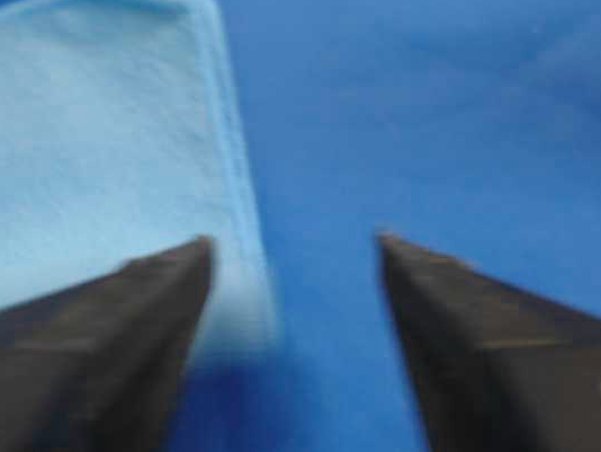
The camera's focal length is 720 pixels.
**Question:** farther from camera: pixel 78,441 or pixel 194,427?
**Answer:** Pixel 194,427 is more distant.

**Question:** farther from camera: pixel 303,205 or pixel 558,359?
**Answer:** Pixel 303,205 is more distant.

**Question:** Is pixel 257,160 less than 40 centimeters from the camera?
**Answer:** yes

